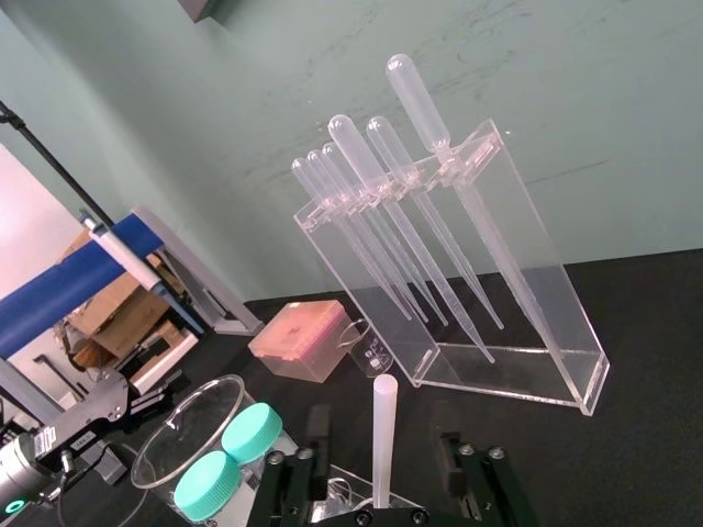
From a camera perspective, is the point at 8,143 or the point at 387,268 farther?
the point at 8,143

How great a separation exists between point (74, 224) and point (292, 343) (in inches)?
96.89

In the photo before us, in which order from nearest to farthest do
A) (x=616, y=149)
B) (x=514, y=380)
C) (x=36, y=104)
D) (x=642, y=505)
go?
1. (x=642, y=505)
2. (x=514, y=380)
3. (x=616, y=149)
4. (x=36, y=104)

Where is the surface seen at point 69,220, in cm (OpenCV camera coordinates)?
(-158.8, -28.0, 238.3)

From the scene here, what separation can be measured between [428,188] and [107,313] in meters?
1.802

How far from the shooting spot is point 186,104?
41.73 inches

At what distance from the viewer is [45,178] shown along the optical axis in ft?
7.238

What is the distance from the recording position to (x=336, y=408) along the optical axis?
0.429 meters

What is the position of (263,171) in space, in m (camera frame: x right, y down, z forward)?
(-0.227, -0.243, 1.062)

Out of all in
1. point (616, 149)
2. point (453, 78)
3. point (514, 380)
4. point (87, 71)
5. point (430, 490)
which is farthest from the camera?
point (87, 71)

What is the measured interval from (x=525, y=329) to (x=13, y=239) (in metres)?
2.682

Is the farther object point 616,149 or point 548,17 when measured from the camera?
point 616,149

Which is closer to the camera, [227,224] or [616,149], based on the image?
[616,149]

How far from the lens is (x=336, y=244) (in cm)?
33.7

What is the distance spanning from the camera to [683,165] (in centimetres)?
53.0

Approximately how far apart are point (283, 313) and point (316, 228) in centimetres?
26.5

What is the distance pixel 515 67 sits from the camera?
1.872ft

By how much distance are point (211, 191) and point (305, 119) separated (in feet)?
1.782

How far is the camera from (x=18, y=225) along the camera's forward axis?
2.233 meters

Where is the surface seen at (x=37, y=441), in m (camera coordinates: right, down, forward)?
(-0.310, 0.168, 0.418)

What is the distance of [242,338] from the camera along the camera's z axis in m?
0.745

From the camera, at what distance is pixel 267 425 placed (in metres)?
0.243

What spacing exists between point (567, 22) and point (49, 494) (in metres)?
0.764
